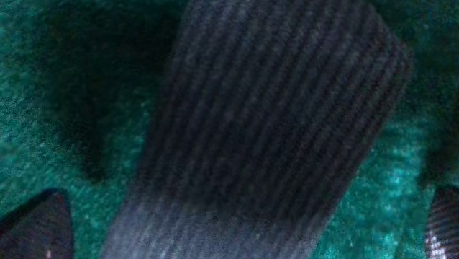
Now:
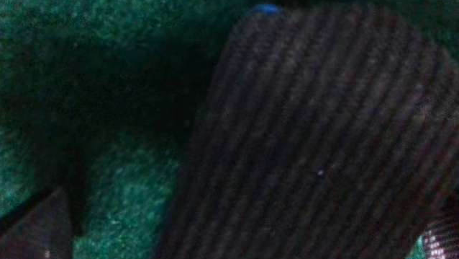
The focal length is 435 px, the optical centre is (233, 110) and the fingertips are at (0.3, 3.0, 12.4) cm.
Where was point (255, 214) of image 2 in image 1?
[214, 147]
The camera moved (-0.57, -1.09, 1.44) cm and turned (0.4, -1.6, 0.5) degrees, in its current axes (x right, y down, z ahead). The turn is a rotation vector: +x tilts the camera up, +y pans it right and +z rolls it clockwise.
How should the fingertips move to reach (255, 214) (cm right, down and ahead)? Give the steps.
In image 1: (214, 147)
Lens distortion: small
With the camera's turn undone = (214, 147) rotated by (-0.4, 1.6, -0.5) degrees = (226, 150)
Parallax in y = 150 − 214 = -64 px
Pixels from centre = 150 − 110 = 40 px
Depth = (focal length × move down − pixels from centre × move ahead) ÷ parallax = (435 × (-1.09) − 40 × 1.44) ÷ (-64) = (-474.15 − 57.6) ÷ (-64) = -531.75 ÷ (-64) = 8.3 cm
Right of the camera = (x − centre x) × depth ÷ focal length = (255 − 233) × 8.3 ÷ 435 = 0.4 cm
Down from the camera = (y − centre y) × depth ÷ focal length = (214 − 110) × 8.3 ÷ 435 = 2.0 cm
Offset = (right, down, depth) − fingertips = (0.4, 2.0, 8.3) − (0.3, 3.0, 12.4) = (0.1, -1.0, -4.1) cm
Between the fingers? no
